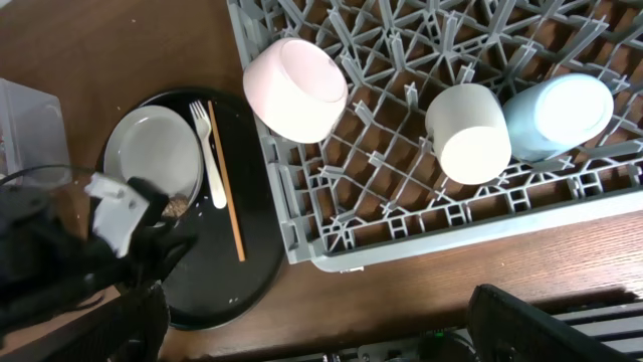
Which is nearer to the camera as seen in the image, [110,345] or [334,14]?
[110,345]

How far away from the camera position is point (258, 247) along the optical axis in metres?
0.464

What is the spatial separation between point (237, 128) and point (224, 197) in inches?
4.05

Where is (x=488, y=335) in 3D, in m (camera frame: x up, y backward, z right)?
(-0.041, -0.085, 0.045)

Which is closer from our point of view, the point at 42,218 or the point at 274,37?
the point at 42,218

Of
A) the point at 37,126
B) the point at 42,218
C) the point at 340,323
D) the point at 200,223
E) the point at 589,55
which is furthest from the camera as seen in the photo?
the point at 37,126

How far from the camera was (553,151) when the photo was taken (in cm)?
29.0

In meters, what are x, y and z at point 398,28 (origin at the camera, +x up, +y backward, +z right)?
(0.183, -0.392, 0.096)

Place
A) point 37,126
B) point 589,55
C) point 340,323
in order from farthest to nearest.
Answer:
point 37,126
point 340,323
point 589,55

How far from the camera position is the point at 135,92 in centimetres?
54.3

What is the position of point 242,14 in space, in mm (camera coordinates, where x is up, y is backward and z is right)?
(194, -380, -89)

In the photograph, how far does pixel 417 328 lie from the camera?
40.0 centimetres

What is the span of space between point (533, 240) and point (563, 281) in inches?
2.00

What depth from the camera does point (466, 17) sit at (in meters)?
0.365

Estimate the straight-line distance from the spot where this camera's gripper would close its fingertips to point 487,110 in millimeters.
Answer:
263

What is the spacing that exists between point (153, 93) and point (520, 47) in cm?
51.3

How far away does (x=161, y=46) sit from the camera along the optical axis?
0.527 meters

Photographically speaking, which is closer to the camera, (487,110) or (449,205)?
(487,110)

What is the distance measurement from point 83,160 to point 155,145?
0.557ft

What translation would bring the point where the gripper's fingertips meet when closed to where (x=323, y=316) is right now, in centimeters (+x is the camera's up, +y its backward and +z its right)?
(-14.8, -34.3, 0.6)

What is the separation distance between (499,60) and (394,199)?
0.639ft

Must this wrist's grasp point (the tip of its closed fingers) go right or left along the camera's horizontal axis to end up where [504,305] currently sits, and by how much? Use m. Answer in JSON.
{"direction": "right", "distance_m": 0.046}

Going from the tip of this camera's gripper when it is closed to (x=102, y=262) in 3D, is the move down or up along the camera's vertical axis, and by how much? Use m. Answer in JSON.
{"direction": "down", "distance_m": 0.048}

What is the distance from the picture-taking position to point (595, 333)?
32.8 centimetres

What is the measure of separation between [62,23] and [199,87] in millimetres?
354

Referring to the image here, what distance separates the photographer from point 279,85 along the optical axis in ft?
1.051

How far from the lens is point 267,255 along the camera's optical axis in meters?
0.459
